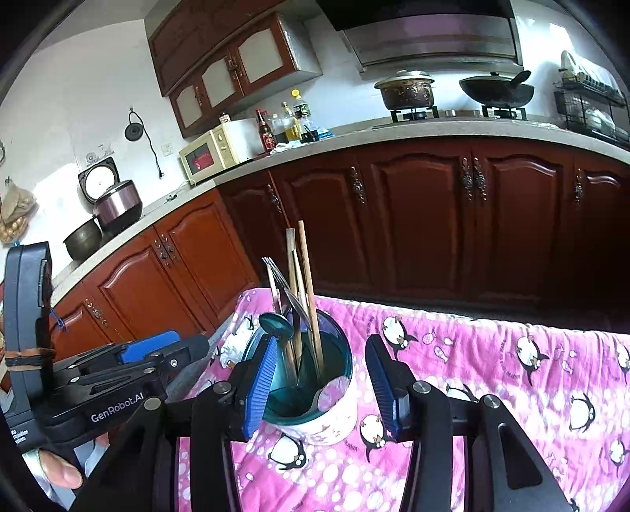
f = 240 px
Input: Which sits further from the lens, the spot at pixel (397, 258) or the spot at pixel (414, 192)?
Output: Farther: the spot at pixel (397, 258)
Input: Which sits further from the lens, the spot at pixel (304, 350) or the spot at pixel (416, 410)?
Output: Farther: the spot at pixel (304, 350)
Input: Which sits further from the lens, the spot at pixel (507, 307) or the spot at pixel (442, 335)?
Output: Farther: the spot at pixel (507, 307)
